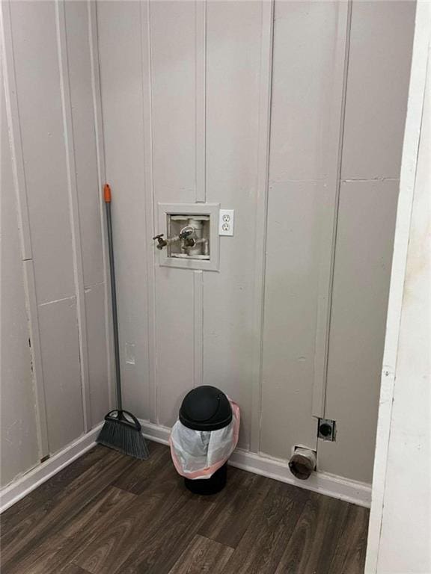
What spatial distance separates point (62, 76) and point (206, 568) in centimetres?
206

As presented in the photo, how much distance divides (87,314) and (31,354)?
1.14ft

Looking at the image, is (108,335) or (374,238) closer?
(374,238)

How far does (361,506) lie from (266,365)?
706 millimetres

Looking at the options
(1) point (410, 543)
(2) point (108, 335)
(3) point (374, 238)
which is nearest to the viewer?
(1) point (410, 543)

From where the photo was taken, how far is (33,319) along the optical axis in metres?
1.74

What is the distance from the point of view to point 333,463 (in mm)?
1748

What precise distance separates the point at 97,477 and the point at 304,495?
95cm

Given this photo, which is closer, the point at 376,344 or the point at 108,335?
the point at 376,344

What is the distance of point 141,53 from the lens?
1811mm

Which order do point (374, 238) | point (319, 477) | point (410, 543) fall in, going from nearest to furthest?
point (410, 543)
point (374, 238)
point (319, 477)

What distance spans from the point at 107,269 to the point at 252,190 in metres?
0.88

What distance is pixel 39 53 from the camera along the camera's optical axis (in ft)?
5.41

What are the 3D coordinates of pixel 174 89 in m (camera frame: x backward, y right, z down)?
(-1.77, -0.18, -0.88)

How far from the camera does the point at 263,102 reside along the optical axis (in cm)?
160

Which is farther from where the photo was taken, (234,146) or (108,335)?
(108,335)

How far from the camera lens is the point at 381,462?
0.83m

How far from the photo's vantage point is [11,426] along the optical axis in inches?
66.5

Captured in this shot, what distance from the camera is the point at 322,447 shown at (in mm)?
1754

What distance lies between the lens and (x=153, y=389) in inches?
83.9

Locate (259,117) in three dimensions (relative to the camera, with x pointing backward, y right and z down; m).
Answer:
(-1.62, 0.18, -0.69)

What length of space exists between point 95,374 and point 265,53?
1.70m

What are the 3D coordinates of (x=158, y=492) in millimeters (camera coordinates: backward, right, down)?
(-1792, -257, 922)
